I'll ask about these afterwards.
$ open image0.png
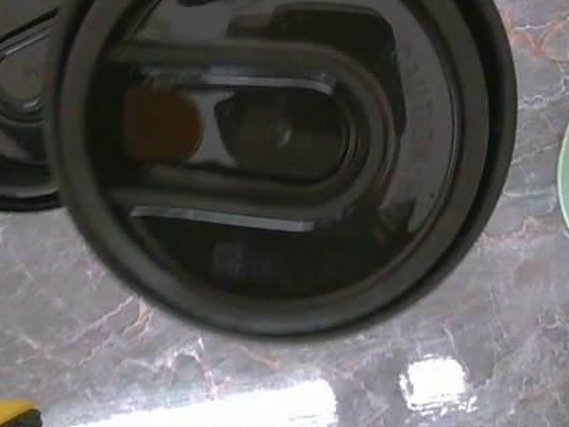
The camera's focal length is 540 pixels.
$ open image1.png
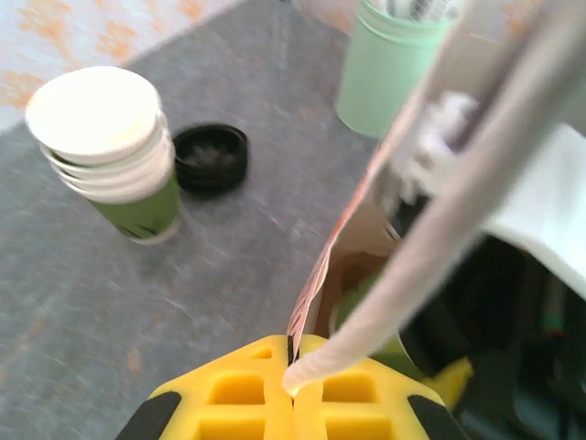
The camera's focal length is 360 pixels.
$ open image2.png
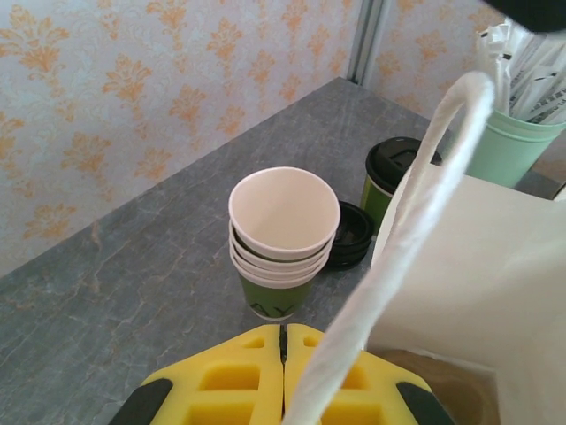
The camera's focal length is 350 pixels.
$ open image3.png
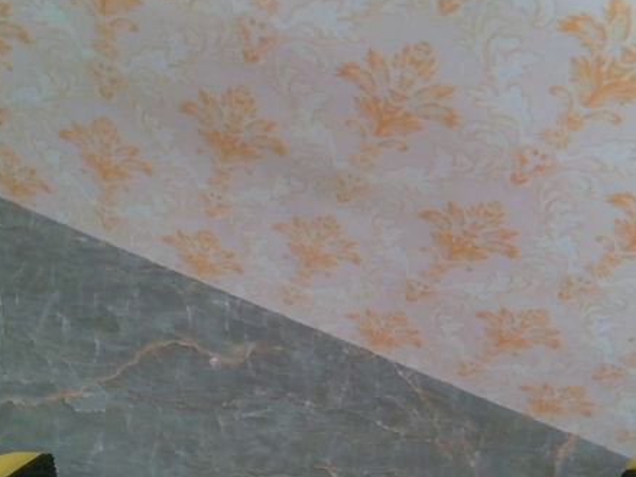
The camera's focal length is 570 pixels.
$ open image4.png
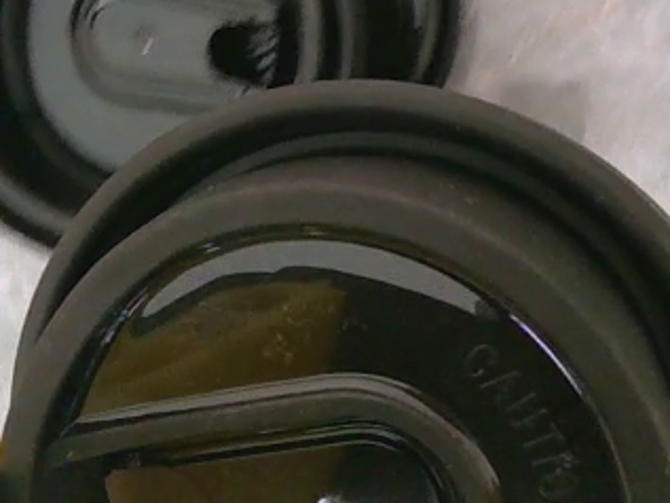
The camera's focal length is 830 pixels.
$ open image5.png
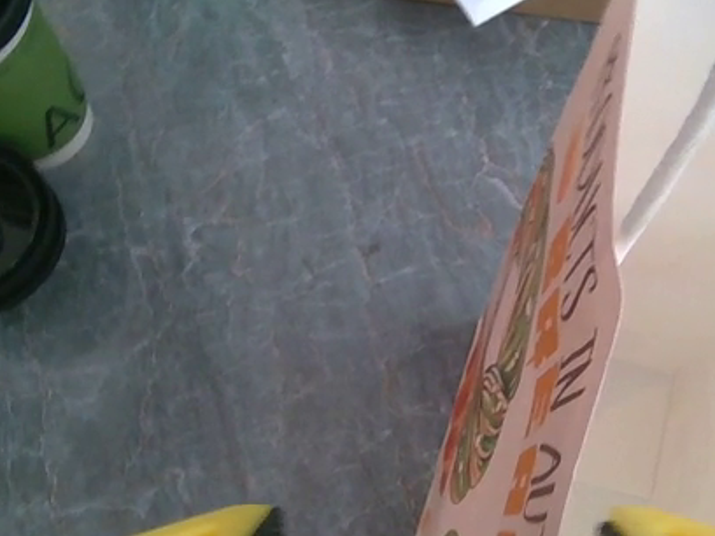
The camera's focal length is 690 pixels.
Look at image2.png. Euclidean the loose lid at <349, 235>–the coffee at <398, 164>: 10.3 cm
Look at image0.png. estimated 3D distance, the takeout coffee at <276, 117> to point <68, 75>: 3.3 cm
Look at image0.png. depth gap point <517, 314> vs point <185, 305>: 13.1 cm
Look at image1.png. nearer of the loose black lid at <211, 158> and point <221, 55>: the loose black lid at <211, 158>
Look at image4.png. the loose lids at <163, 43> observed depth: 19.3 cm
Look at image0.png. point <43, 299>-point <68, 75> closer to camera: point <68, 75>
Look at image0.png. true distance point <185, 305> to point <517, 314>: 17.9 cm
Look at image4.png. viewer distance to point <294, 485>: 8.8 cm
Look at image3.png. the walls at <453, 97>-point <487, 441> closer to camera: the walls at <453, 97>
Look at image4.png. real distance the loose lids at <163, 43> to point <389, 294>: 13.1 cm
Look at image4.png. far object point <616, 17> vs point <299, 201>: point <616, 17>
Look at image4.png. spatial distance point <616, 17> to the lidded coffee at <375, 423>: 13.7 cm
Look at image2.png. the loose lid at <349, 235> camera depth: 42.6 cm
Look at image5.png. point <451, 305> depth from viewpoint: 37.5 cm
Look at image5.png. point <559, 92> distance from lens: 41.9 cm
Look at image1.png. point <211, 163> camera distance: 39.8 cm
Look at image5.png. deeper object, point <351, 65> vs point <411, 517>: point <351, 65>
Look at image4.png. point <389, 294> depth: 8.2 cm
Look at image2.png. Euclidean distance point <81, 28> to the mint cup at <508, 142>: 46.5 cm
